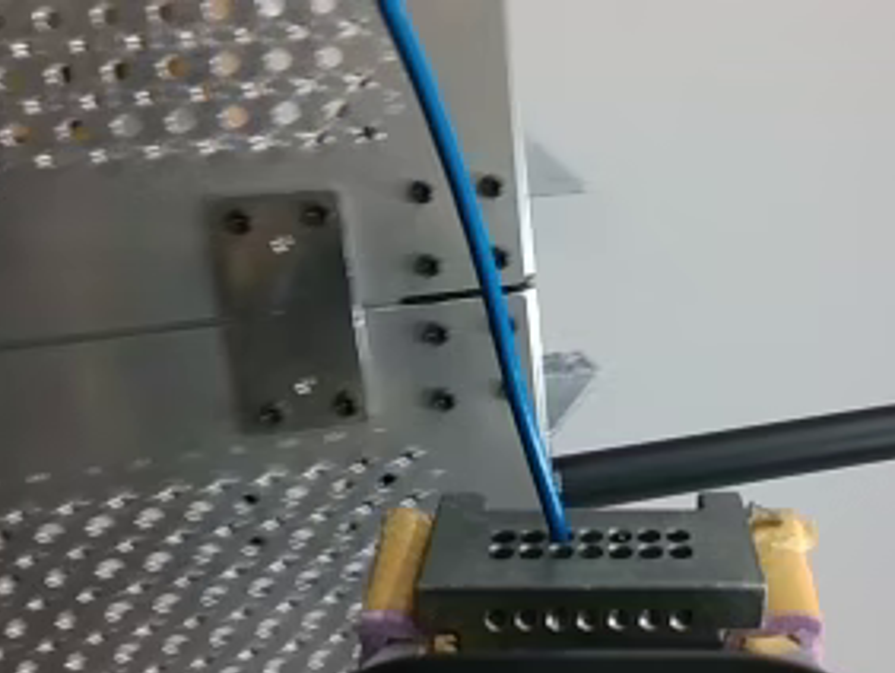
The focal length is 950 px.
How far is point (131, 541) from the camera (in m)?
0.414
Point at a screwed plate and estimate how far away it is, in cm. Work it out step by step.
Position in the image: (287, 312)
Edge pixels: (270, 194), (301, 427)
Size in pixels = √((301 - 270)² + (427 - 194)²) = 235 px
True size ≈ 9.7 cm
Depth = focal length · true size / size in pixels = 950 · 9.7 / 235 = 39.2 cm
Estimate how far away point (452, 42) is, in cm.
39.1
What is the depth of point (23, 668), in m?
0.416
